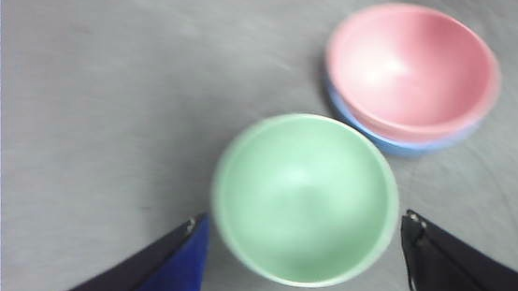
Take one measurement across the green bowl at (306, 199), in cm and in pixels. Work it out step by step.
Real size ≈ 15.2 cm
Edge pixels: (305, 114), (305, 286)
Size in the image = 286 - 114 = 172 px
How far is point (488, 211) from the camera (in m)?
0.430
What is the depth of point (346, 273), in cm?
33.0
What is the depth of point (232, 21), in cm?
54.4
